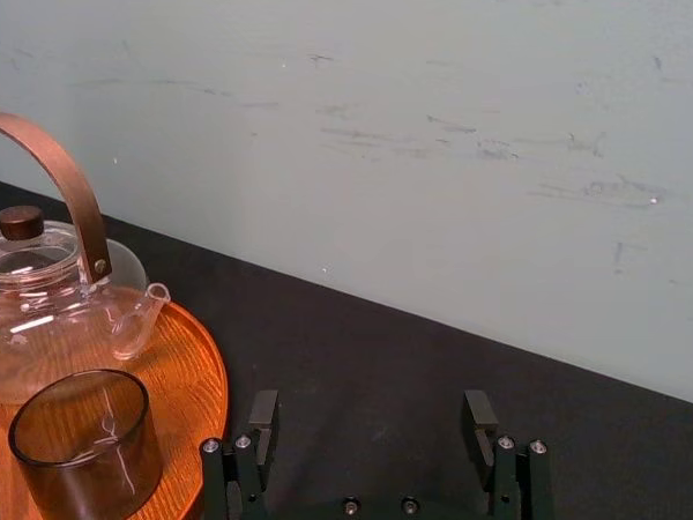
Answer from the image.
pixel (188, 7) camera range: 43.0 centimeters
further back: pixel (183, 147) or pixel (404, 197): pixel (183, 147)
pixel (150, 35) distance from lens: 46.2 centimeters
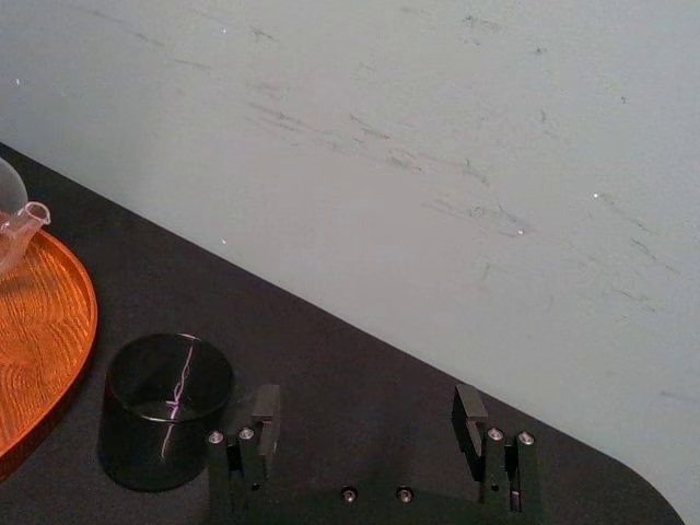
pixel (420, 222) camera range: 39.3 centimeters
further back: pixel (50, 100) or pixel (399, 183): pixel (50, 100)
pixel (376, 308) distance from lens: 43.6 centimeters
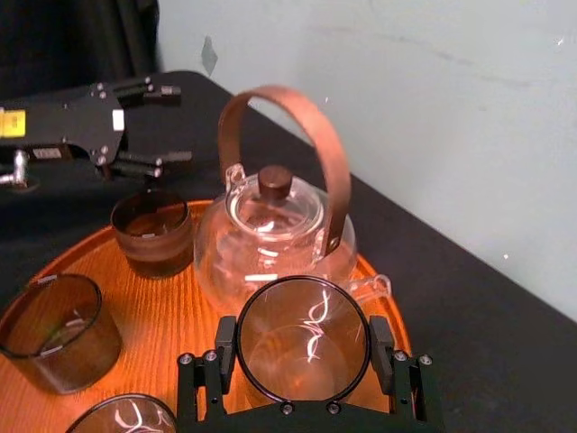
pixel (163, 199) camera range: 35.7 centimeters
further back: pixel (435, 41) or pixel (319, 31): pixel (319, 31)
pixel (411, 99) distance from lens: 39.1 centimeters
